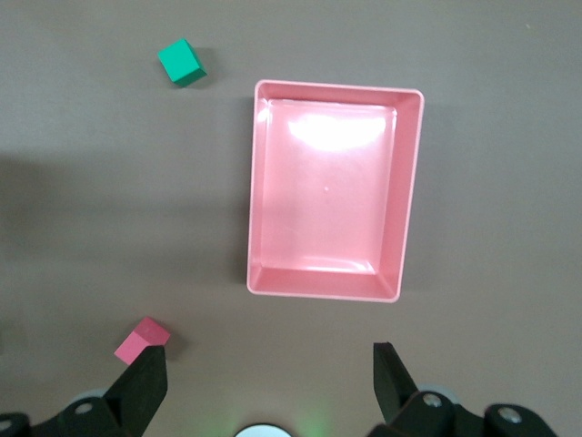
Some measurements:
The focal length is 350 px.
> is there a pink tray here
Yes.
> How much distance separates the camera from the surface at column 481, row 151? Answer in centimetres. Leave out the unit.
60.1
